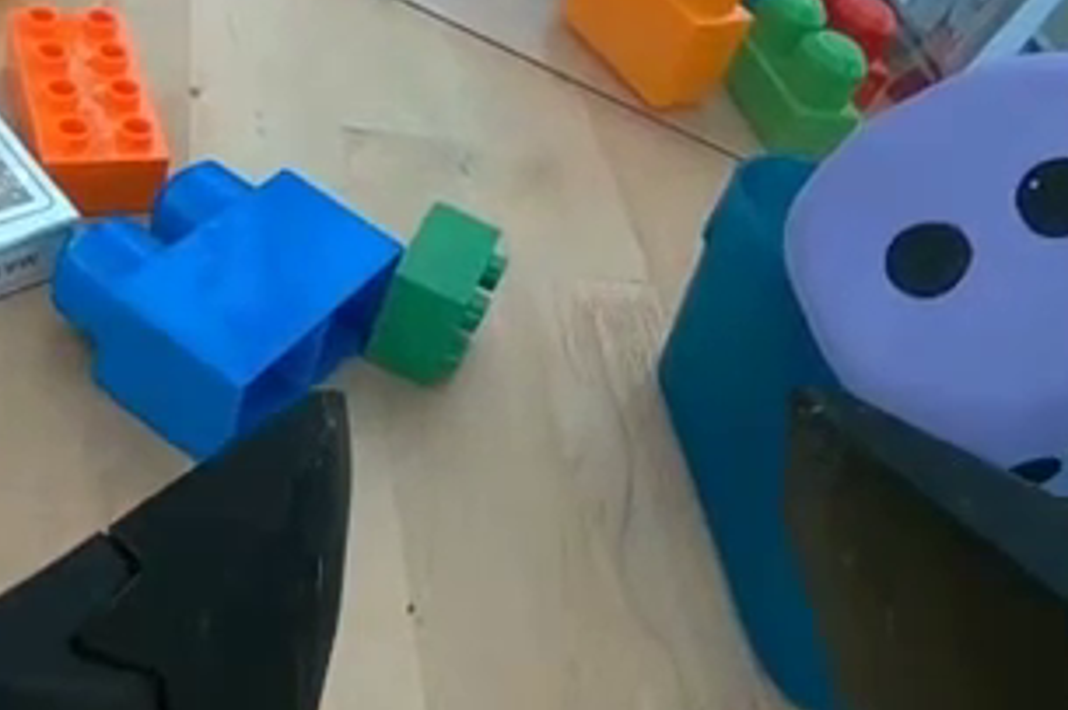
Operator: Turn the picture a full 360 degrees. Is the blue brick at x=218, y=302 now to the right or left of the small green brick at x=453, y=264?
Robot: Left
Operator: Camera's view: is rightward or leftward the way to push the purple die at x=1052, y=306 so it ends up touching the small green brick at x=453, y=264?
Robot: Leftward
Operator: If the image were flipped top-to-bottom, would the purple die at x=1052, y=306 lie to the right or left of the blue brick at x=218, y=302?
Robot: Right
